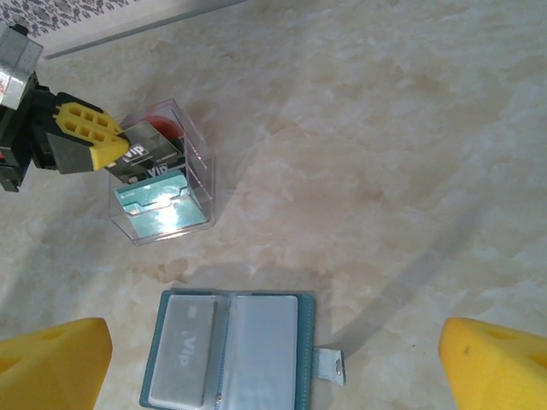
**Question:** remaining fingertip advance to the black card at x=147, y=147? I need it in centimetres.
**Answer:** 26.4 cm

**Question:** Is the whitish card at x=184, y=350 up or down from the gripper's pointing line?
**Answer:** Down

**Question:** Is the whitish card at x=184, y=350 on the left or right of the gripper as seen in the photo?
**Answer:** Left

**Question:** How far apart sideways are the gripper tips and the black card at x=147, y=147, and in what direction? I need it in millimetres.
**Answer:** Left 127 mm

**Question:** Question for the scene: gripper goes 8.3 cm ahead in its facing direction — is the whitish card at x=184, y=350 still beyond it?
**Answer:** Yes

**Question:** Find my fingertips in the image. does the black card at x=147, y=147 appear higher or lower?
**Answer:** Higher

